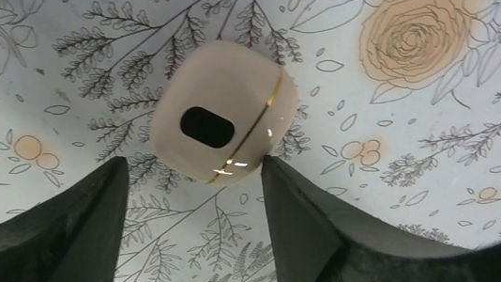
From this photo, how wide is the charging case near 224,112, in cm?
I'd estimate 4.4 cm.
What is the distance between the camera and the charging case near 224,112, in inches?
It's 5.3 in away.
